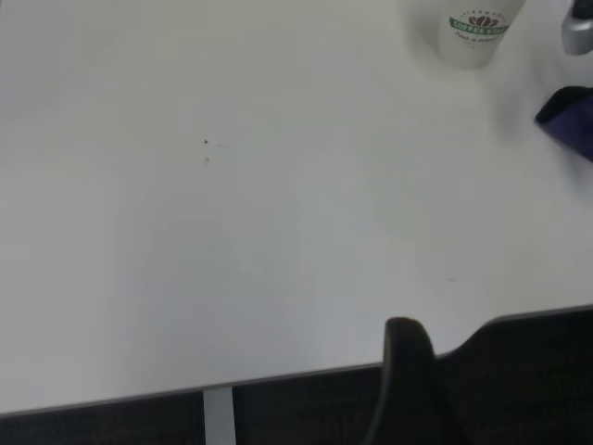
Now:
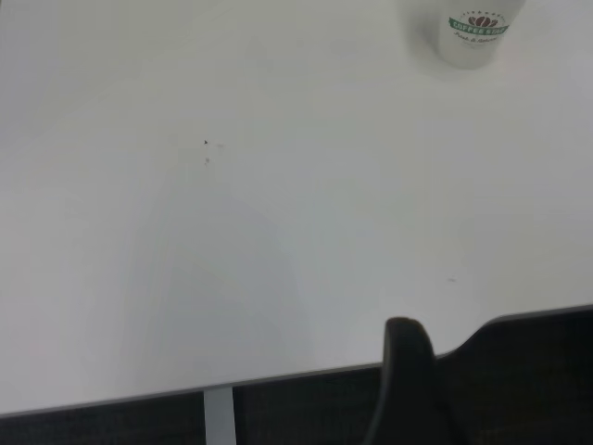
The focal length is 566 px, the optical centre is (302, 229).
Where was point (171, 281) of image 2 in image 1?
[171, 281]
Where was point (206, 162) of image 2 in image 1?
[205, 162]
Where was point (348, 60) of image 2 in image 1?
[348, 60]
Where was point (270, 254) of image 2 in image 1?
[269, 254]
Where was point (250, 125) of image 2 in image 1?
[250, 125]
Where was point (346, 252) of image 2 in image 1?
[345, 252]
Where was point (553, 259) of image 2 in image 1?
[553, 259]
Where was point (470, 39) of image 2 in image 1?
[470, 39]
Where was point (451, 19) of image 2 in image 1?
[452, 19]
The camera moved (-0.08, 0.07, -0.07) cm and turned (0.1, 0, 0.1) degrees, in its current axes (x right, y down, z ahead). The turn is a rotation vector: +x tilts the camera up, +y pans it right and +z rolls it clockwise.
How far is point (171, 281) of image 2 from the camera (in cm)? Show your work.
Match in image 1: (171, 281)
Lens distortion: small
Without the rotation = (171, 281) rotated by (-0.1, 0, -0.1) degrees = (171, 282)
Disparity in y = 282 − 281 = 1 px, too small to triangulate
Depth ≈ 50.4 cm
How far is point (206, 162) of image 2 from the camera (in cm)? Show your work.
Match in image 1: (205, 162)
Lens distortion: small
Without the rotation = (205, 162) rotated by (-0.1, 0, -0.1) degrees = (205, 163)
Disparity in x = 205 − 206 = -1 px, too small to triangulate
Depth ≈ 55.4 cm
